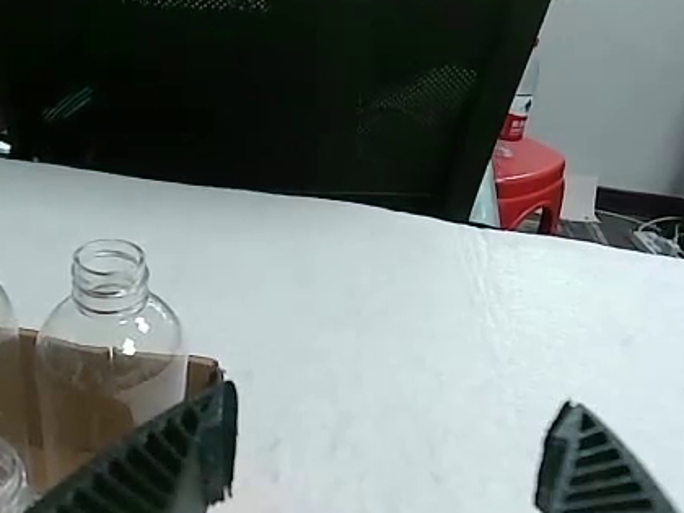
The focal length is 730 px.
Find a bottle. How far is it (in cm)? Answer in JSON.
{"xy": [111, 347], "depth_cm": 18.7}
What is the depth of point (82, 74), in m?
0.59
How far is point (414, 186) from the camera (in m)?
0.64
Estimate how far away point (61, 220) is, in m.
0.42
